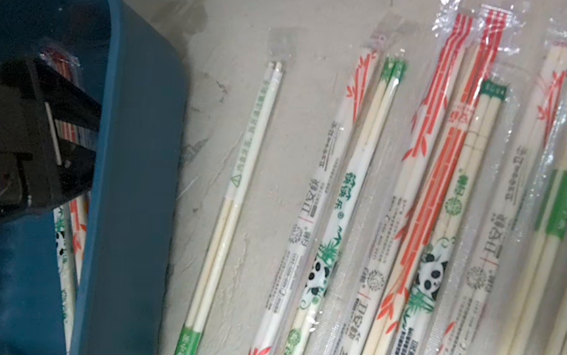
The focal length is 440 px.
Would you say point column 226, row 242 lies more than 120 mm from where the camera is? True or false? True
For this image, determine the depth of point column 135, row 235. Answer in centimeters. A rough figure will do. 25
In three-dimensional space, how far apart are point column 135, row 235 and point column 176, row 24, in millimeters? 144
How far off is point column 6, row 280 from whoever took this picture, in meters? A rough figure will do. 0.34
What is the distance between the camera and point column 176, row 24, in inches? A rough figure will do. 13
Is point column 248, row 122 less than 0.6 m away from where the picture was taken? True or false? True
